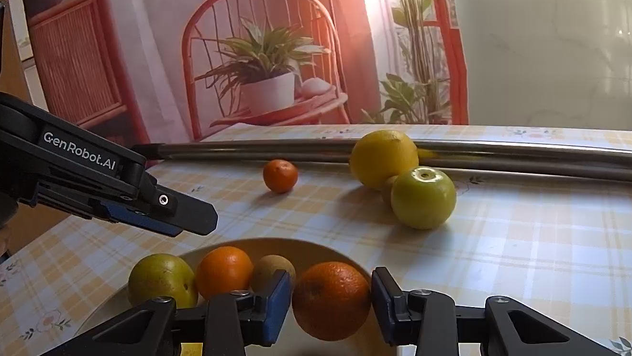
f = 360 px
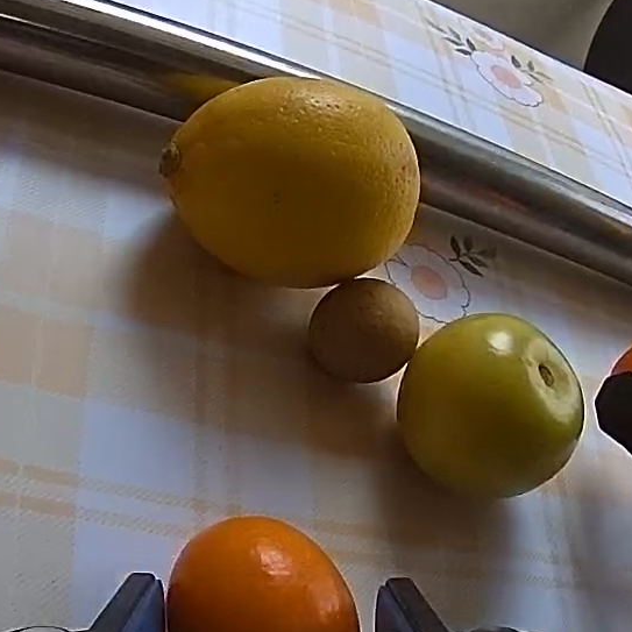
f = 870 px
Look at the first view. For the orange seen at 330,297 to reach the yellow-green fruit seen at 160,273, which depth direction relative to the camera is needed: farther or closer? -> farther
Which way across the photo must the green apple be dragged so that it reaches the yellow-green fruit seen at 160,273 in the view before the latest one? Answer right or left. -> left
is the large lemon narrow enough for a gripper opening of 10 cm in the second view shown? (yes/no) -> yes
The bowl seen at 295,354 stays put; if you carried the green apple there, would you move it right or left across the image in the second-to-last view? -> left
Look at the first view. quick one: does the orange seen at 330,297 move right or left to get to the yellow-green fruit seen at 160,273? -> left
